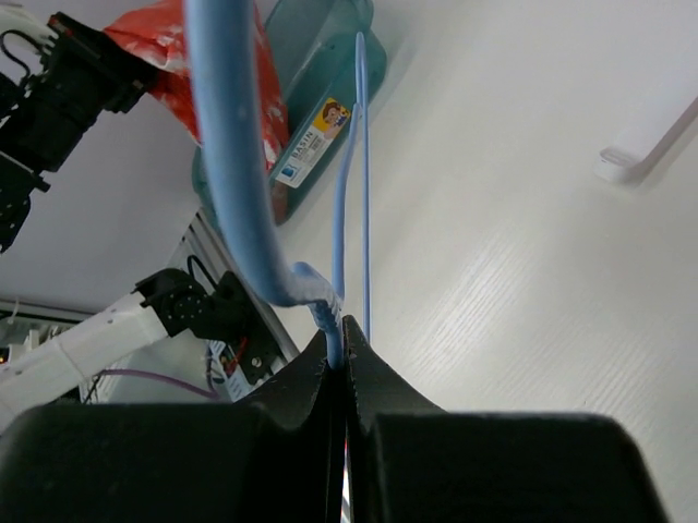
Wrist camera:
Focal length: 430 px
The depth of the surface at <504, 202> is 40 cm.
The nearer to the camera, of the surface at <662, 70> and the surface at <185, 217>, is the surface at <662, 70>.
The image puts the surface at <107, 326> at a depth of 50 cm.
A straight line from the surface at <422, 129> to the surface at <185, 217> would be 54 cm long.
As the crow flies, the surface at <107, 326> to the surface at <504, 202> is 46 cm.
